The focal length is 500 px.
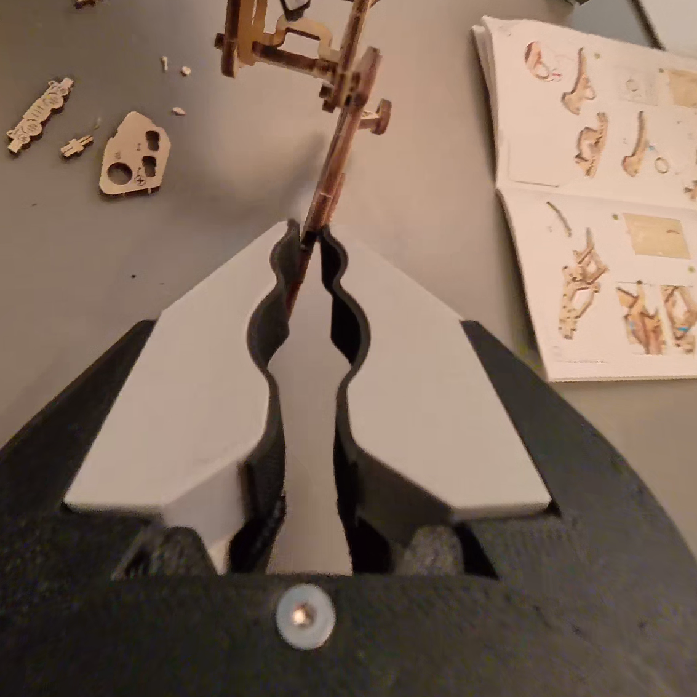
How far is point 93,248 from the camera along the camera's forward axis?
0.153 m

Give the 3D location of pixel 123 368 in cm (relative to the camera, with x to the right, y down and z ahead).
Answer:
(-3.8, 0.3, 8.2)

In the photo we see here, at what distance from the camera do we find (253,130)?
0.589 feet

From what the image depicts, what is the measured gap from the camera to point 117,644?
5.1 cm

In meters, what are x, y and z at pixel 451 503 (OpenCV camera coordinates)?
(0.013, 0.019, 0.069)

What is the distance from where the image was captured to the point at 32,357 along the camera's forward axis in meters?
0.144

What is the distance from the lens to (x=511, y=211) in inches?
8.60

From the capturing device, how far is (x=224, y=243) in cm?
17.1

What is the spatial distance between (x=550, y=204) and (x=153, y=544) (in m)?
0.223

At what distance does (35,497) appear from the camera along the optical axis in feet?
0.212

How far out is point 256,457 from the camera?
0.236 feet

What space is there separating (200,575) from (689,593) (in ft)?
0.178

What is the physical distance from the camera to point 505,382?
8.6cm

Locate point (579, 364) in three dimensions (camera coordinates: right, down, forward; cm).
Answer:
(9.3, 0.4, 21.4)
